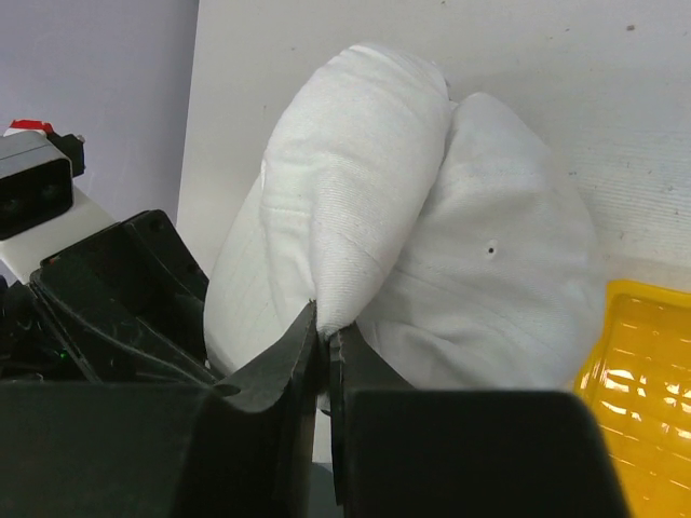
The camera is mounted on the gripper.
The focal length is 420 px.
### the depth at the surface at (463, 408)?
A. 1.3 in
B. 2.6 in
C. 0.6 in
A

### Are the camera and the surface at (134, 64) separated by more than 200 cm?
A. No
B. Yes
A

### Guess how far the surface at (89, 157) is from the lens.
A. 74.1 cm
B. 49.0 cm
A

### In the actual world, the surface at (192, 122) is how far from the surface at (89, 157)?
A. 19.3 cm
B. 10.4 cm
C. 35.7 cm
A

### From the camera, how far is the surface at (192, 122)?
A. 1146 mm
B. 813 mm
B

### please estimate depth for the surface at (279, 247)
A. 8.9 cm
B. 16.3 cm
B

